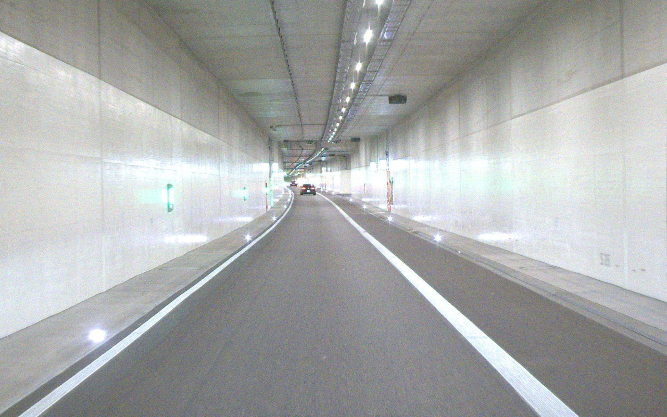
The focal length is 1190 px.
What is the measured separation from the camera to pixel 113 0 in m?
17.3

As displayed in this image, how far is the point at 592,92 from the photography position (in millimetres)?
19593

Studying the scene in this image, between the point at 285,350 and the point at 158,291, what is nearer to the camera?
the point at 285,350

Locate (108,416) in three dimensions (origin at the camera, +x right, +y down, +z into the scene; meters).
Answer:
(-1.51, 1.42, 8.06)

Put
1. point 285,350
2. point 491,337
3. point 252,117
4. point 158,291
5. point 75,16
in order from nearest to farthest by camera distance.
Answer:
point 285,350 → point 491,337 → point 75,16 → point 158,291 → point 252,117

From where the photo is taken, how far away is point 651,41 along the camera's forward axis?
632 inches

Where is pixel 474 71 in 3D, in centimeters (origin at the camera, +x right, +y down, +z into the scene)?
(423, -392, 3532)

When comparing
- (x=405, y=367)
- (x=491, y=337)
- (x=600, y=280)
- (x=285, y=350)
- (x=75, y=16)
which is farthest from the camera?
(x=600, y=280)

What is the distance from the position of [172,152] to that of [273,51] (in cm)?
683

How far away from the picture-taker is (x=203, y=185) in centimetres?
2908

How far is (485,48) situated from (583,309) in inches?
576

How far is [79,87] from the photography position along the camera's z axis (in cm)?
1488

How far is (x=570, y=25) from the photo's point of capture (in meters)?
21.4

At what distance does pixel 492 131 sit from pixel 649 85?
15520 millimetres

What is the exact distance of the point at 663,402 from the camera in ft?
28.8

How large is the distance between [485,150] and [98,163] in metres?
19.0

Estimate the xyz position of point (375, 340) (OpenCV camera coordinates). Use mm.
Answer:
(457, 1396, 12254)

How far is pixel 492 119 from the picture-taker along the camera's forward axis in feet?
104

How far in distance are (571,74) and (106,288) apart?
31.6 feet

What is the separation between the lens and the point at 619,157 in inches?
708

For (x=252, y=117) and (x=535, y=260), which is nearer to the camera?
(x=535, y=260)

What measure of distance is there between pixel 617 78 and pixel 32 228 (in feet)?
31.0

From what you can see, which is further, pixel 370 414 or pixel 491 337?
pixel 491 337
